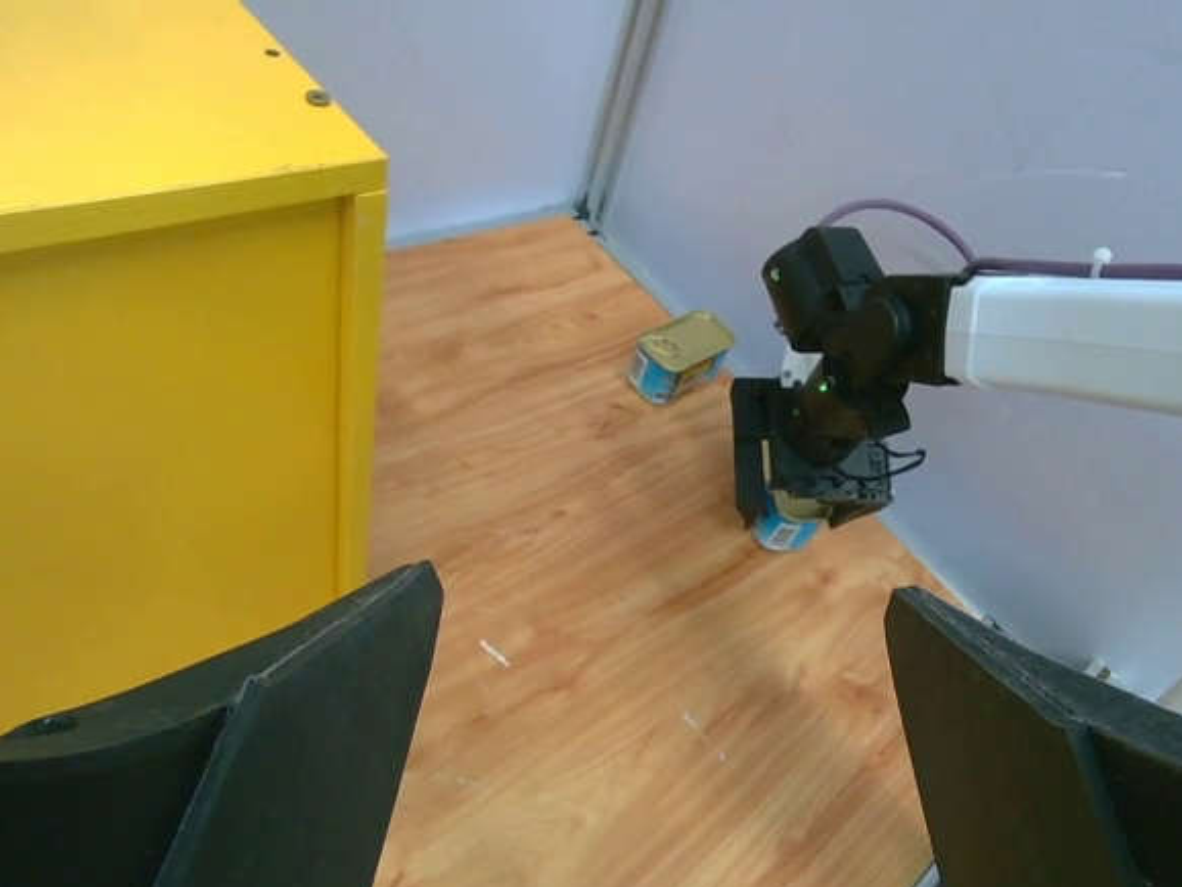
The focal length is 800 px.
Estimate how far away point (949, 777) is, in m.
0.116
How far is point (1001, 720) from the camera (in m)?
0.099
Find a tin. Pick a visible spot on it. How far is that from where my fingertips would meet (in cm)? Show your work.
Where the fingertips would meet: at (660, 597), depth ≈ 14.9 cm
Tin: at (677, 356), depth ≈ 72.8 cm
Forward = object depth - fingertip depth = 72.8 - 14.9 = 57.9 cm
Right of the fingertips ≈ 1.2 cm
Down from the fingertips ≈ -14.7 cm
Straight-line distance = √(forward² + right² + down²) = √(57.9² + 1.2² + (-14.7)²) = 59.7 cm
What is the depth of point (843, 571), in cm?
69.3
